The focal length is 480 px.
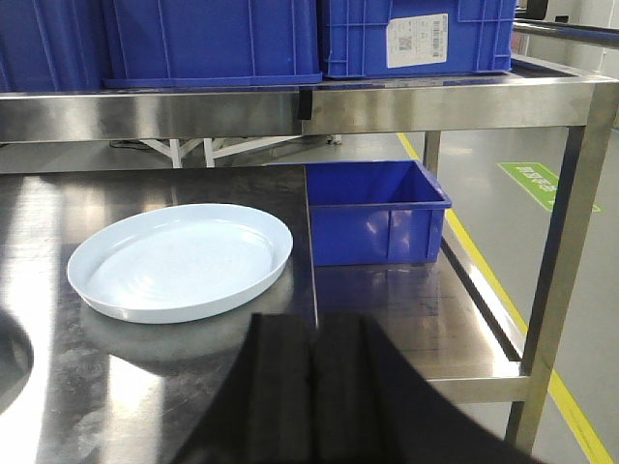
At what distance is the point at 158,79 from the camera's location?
715mm

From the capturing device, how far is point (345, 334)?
0.338 ft

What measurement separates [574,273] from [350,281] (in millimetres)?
501

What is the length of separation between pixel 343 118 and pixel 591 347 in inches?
46.17

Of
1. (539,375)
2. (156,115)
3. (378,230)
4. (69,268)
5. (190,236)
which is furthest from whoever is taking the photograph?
(378,230)

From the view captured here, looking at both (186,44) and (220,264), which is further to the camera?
(186,44)

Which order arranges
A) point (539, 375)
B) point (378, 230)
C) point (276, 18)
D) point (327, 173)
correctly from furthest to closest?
point (327, 173), point (378, 230), point (539, 375), point (276, 18)

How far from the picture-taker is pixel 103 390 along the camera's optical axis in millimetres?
281

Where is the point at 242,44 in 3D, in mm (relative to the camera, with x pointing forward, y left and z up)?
(702, 98, 250)

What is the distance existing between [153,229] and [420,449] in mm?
418

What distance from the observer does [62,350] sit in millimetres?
315

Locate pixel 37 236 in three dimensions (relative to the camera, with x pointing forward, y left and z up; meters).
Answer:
(0.489, 0.276, -0.021)

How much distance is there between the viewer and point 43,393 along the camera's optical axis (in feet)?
0.922

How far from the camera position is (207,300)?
0.355 m

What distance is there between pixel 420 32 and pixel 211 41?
31.0 cm

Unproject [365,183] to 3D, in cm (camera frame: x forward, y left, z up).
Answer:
(126.8, -14.9, 8.6)

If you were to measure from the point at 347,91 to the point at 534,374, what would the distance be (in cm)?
56.9

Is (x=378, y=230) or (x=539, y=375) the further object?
(x=378, y=230)

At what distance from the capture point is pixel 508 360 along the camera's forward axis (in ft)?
2.810

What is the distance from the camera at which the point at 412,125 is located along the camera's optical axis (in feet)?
1.944

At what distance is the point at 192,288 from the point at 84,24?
489 millimetres

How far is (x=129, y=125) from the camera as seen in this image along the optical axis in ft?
1.906
